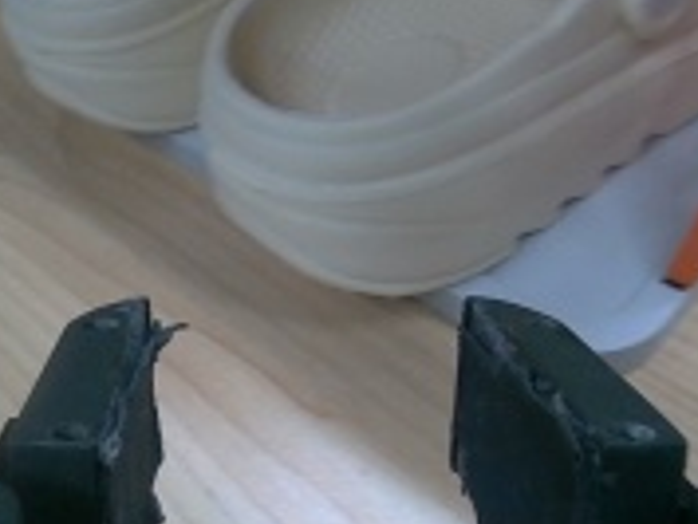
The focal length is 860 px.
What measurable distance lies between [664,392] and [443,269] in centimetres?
5.9

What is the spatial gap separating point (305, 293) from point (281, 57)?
63 millimetres

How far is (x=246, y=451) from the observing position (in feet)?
0.687

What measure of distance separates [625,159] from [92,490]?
0.194m

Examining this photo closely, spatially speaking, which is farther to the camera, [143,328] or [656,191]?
[656,191]

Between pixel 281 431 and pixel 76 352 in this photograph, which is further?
pixel 281 431

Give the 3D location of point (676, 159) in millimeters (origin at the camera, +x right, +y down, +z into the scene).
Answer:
(85, -26, 241)

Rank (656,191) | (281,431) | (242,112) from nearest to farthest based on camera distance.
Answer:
(242,112)
(281,431)
(656,191)

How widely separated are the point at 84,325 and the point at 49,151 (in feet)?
0.688

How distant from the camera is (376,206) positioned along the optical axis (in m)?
0.193

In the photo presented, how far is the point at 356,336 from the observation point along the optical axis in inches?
8.98

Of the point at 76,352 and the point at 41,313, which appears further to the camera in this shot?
the point at 41,313

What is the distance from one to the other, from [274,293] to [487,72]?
0.086m

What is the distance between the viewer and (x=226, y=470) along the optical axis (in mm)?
207

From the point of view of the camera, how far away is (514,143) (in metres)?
0.196

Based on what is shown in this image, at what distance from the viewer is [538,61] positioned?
19.3cm

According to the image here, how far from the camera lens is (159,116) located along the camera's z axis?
25.7cm

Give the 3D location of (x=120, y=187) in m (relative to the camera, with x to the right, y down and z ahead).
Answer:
(-0.074, -0.024, 0.272)

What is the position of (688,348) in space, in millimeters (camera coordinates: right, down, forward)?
(81, 21, 217)

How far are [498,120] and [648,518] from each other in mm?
126

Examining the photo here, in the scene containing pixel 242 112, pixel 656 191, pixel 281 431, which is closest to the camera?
pixel 242 112

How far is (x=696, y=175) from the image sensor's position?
23.7cm

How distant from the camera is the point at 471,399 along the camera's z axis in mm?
106
